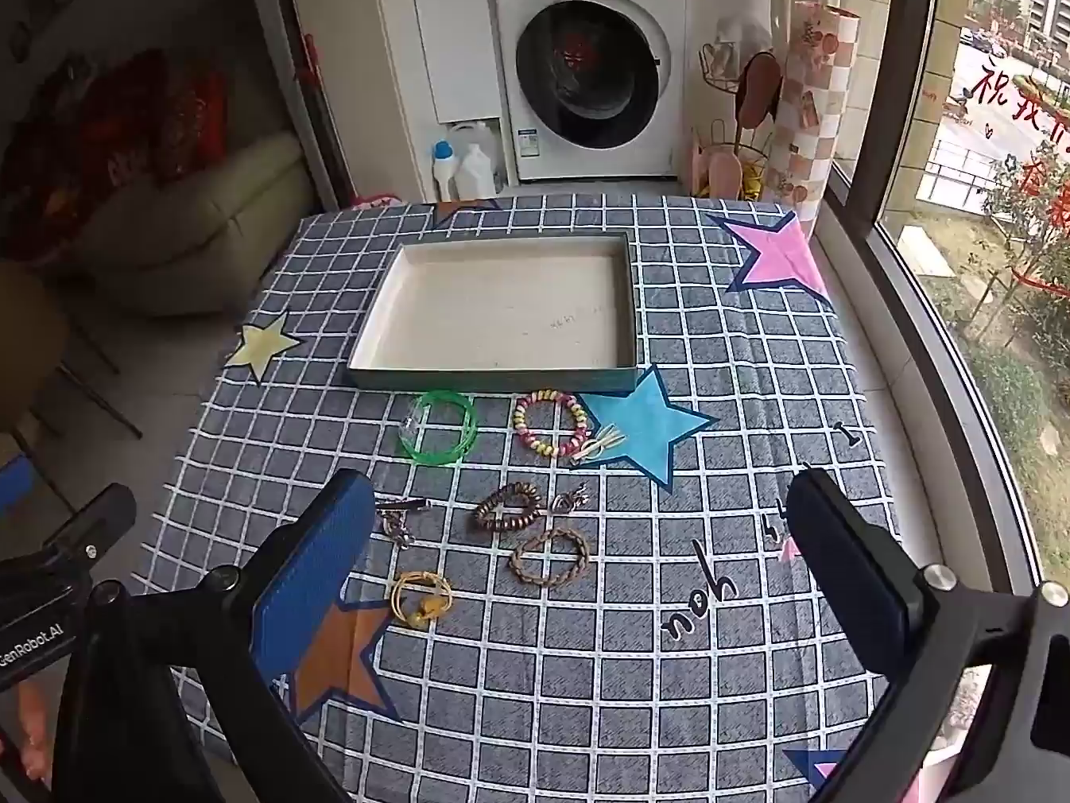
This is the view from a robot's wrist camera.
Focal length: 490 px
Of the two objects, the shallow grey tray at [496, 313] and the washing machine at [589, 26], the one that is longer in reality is the washing machine.
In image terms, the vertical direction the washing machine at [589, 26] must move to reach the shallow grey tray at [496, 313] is down.
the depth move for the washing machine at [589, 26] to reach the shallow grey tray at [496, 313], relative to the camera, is closer
